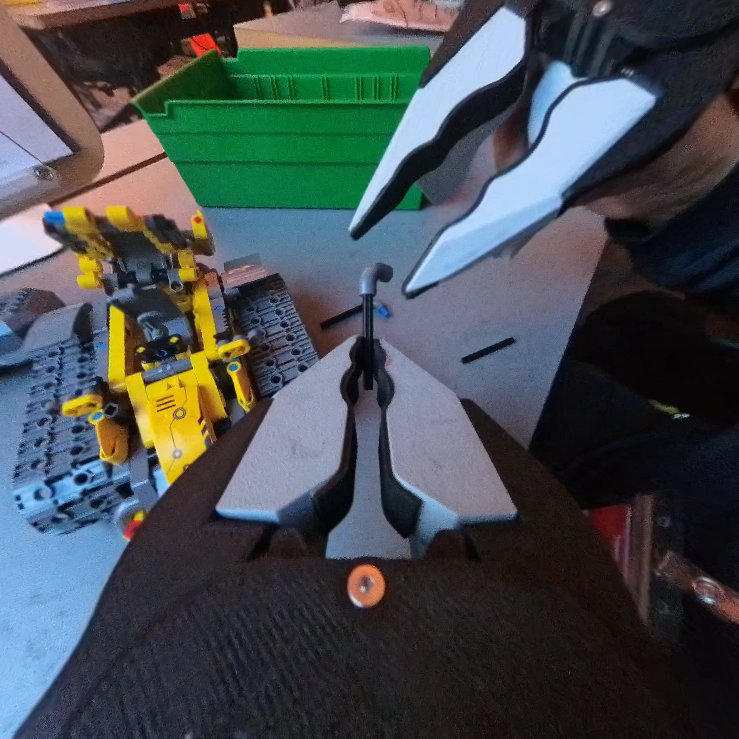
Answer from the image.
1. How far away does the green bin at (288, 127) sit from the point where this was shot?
The green bin at (288, 127) sits about 285mm away.
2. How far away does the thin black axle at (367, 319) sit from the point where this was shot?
The thin black axle at (367, 319) sits about 136mm away.
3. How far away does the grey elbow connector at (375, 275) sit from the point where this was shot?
The grey elbow connector at (375, 275) sits about 134mm away.
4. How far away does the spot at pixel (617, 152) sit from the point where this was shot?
The spot at pixel (617, 152) sits about 103mm away.
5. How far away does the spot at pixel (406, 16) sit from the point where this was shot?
The spot at pixel (406, 16) sits about 511mm away.
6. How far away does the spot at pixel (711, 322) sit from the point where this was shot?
The spot at pixel (711, 322) sits about 556mm away.
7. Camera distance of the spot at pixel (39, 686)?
Depth: 139mm.
